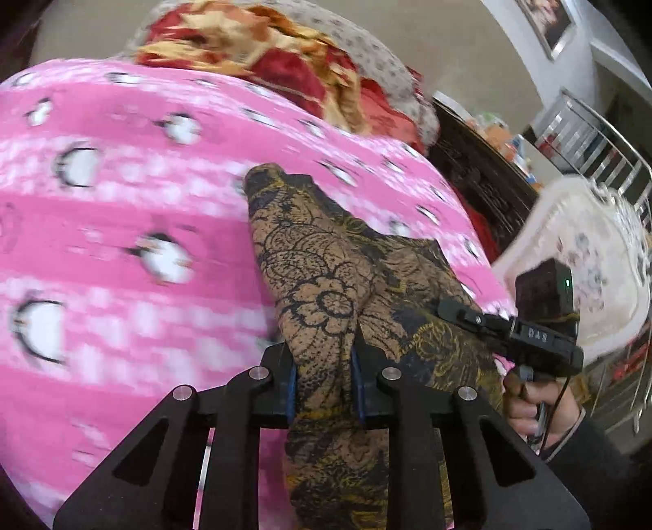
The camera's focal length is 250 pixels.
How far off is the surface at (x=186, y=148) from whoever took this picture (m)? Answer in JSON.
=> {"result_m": 0.188}
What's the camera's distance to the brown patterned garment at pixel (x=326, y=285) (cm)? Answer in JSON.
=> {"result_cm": 12.1}
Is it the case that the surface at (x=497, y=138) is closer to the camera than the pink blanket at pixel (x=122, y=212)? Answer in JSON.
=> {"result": false}
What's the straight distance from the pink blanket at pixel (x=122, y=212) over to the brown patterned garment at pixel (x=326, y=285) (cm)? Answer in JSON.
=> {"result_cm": 16.7}
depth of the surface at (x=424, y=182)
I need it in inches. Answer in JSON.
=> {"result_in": 18.0}
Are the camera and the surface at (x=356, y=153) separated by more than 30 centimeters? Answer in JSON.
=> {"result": true}
